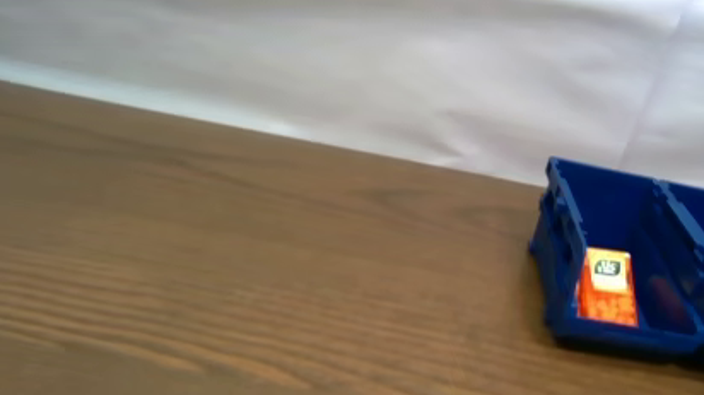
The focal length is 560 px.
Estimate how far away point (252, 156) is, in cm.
55.3
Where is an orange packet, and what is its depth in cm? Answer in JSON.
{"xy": [605, 298], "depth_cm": 38.5}
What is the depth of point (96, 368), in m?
0.301
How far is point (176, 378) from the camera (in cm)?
30.6
